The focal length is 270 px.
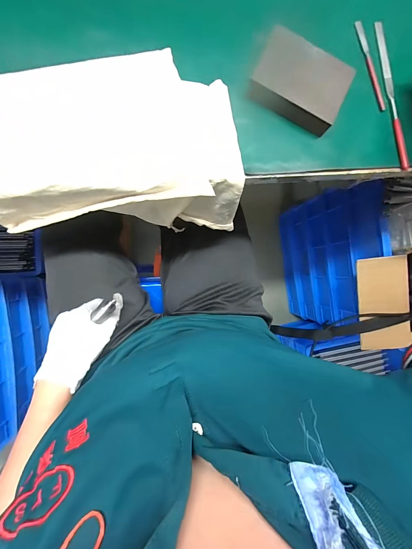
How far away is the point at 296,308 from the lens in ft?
3.344

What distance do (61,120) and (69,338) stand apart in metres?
0.256

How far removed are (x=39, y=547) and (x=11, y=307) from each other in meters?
0.687

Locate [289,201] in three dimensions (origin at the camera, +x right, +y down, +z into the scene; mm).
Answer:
(336, -293, 1082)

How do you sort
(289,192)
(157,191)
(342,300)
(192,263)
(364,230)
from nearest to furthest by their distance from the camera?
(157,191) → (192,263) → (364,230) → (342,300) → (289,192)

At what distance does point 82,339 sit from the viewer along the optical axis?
0.358m

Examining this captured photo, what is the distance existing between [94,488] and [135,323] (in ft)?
0.882

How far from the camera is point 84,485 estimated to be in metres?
0.168

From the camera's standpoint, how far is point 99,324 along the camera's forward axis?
0.365 metres

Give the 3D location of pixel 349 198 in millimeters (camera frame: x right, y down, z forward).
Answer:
(352, -187, 661)

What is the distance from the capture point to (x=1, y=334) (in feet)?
2.117

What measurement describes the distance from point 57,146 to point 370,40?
37.5 centimetres

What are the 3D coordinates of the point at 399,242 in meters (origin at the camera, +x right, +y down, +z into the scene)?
(0.456, -0.074, 0.635)

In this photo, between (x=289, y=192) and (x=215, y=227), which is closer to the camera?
(x=215, y=227)

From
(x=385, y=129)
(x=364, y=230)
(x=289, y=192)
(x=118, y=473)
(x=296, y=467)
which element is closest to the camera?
(x=296, y=467)

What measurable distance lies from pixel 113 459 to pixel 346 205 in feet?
2.317

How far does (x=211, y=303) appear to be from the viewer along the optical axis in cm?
44.9

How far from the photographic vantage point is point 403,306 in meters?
0.533

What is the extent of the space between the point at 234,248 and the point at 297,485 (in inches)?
14.33

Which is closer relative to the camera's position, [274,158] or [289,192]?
[274,158]

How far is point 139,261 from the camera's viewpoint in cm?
100.2

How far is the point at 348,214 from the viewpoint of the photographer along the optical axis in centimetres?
66.9

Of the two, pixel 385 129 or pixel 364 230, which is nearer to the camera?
pixel 385 129
